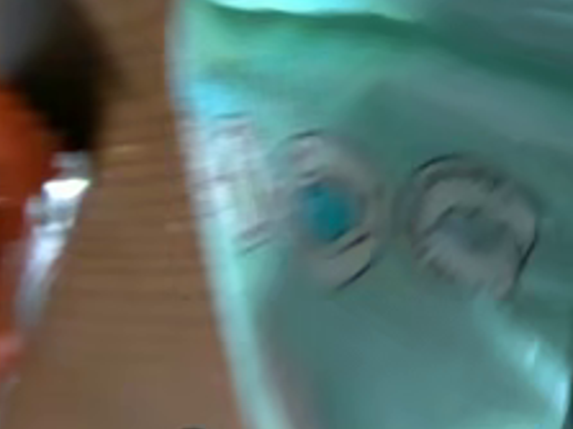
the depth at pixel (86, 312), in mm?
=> It's about 197 millimetres away.
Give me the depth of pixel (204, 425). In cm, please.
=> Somewhere near 18.0 centimetres.
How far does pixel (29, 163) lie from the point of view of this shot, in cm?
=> About 15.4 centimetres.
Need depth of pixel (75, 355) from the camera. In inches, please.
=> It's 8.2 inches away.
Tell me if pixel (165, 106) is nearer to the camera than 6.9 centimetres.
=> no
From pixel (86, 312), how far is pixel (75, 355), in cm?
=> Best guess: 1.6 centimetres.
